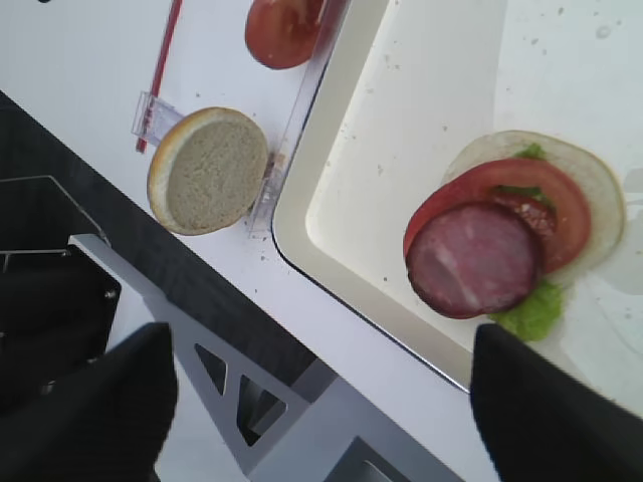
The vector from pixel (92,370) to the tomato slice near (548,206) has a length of 0.197 m.
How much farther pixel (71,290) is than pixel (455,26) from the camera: 0.133 m.
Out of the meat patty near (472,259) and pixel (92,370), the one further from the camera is the meat patty near (472,259).
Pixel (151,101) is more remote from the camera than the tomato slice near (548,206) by 0.191 m.
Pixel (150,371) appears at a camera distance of 0.103 m.
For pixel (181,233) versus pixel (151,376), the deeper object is pixel (181,233).
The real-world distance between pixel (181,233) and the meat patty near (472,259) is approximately 0.181 m.
